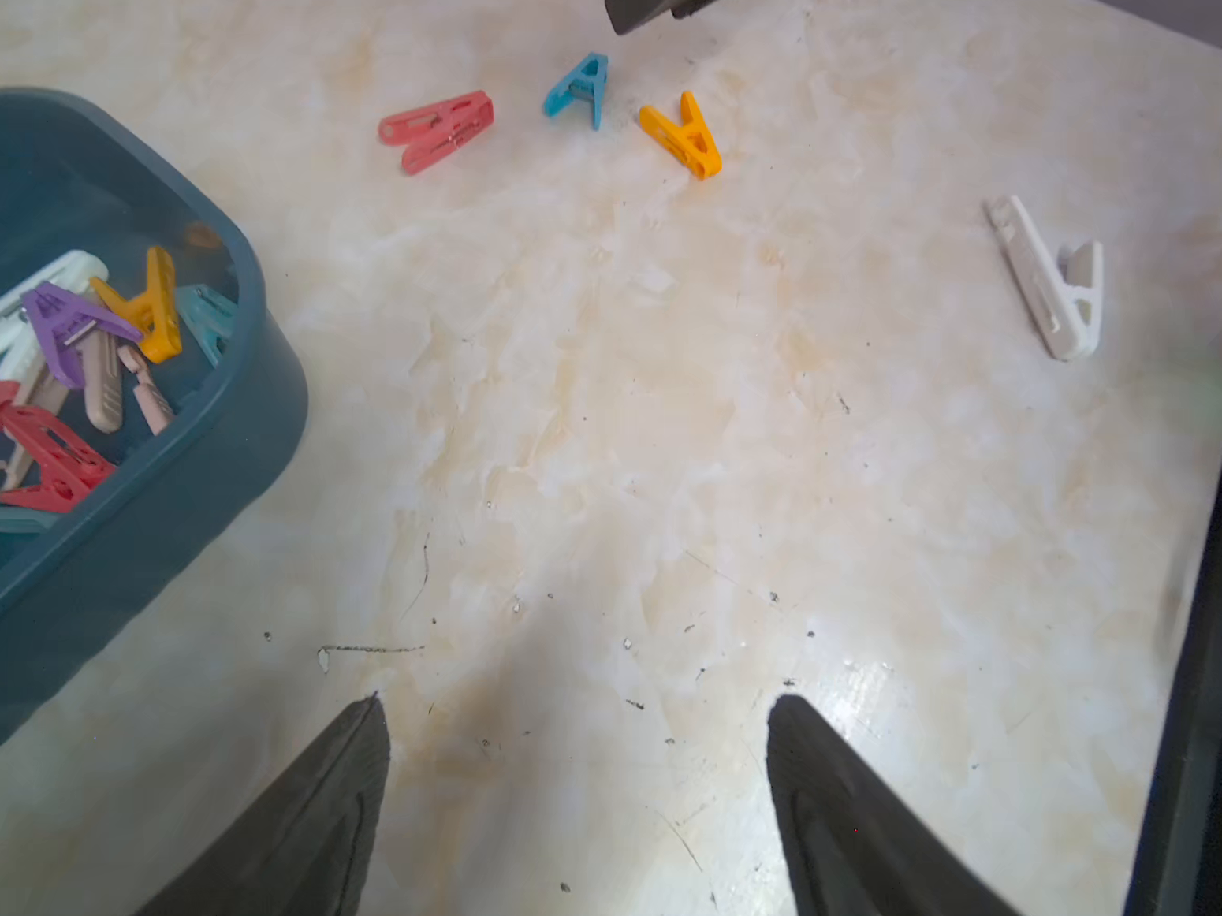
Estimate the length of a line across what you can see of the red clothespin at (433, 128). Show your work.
Real span ≈ 5.0 cm
Edges: (402, 144), (491, 100)
Span in the image = √((491 - 402)² + (144 - 100)²) = 99 px
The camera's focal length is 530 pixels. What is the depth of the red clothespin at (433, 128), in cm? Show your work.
Depth = focal length · real span / span in the image = 530 · 5.0 / 99 = 26.8 cm
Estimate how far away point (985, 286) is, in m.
0.244
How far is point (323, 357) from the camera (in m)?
0.220
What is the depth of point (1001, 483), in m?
0.207
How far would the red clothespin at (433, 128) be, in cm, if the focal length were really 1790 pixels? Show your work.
Depth = focal length · real span / span in the image = 1790 · 5.0 / 99 = 90.4 cm
